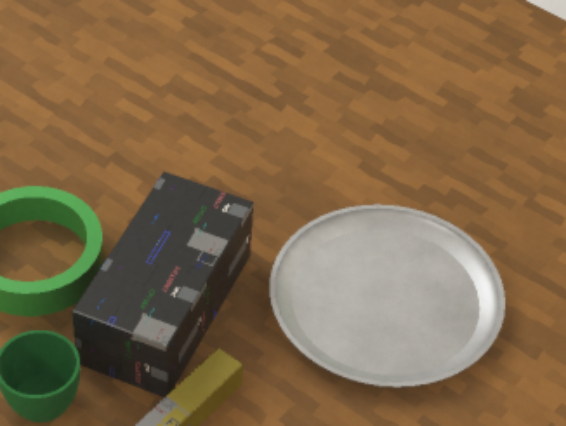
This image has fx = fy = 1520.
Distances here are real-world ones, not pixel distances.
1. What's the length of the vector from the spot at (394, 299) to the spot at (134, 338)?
19.3 centimetres
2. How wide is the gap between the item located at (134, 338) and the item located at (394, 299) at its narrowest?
2.0 centimetres
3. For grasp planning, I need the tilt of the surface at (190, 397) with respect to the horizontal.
1 degree
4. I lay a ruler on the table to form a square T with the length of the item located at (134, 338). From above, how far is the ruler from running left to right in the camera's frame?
19 degrees
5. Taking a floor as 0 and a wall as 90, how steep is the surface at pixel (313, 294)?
0 degrees
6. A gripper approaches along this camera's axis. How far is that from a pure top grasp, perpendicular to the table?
42 degrees
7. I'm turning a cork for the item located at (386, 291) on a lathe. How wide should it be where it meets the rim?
15.0 centimetres
